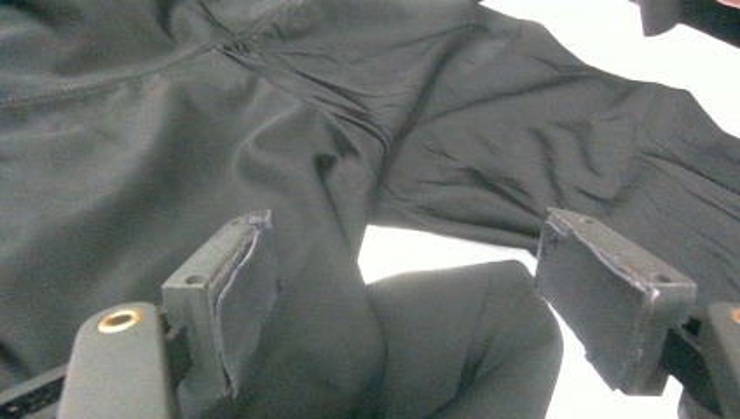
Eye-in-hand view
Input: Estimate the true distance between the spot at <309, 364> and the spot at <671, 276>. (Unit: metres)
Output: Somewhere around 0.110 metres.
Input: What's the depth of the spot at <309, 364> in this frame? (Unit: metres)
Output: 0.134 metres.
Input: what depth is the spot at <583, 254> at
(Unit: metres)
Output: It's roughly 0.080 metres from the lens.
